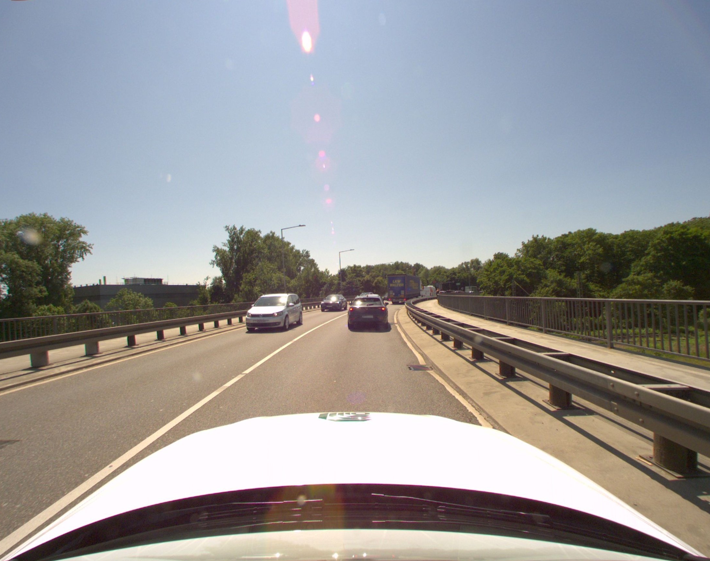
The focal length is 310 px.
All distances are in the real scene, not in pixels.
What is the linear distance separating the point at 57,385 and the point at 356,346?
6.56 metres

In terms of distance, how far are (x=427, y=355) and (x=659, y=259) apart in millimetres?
92397

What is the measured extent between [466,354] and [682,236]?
312 feet

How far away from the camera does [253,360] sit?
714cm

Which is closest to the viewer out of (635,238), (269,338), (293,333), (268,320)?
(269,338)

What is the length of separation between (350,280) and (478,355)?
2697 inches

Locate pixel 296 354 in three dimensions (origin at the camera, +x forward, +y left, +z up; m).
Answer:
(7.86, 1.51, -1.86)

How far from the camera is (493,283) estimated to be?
7895 centimetres

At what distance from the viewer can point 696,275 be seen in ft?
239

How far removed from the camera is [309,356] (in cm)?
767

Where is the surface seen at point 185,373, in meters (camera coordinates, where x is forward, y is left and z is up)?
(6.11, 3.43, -1.85)

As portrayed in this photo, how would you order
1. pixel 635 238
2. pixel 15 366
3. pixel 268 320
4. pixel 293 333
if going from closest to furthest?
1. pixel 15 366
2. pixel 293 333
3. pixel 268 320
4. pixel 635 238

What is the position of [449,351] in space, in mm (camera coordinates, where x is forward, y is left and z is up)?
(7450, -2191, -1647)

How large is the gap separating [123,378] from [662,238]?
10090 centimetres

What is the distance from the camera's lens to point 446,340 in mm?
8878

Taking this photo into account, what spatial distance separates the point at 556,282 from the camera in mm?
77370

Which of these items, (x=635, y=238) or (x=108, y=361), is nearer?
(x=108, y=361)

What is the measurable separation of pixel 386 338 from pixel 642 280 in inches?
2921

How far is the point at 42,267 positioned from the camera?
7545cm

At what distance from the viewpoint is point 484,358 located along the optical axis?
632 cm

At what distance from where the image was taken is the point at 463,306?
1764 centimetres

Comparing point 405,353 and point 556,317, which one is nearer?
point 405,353
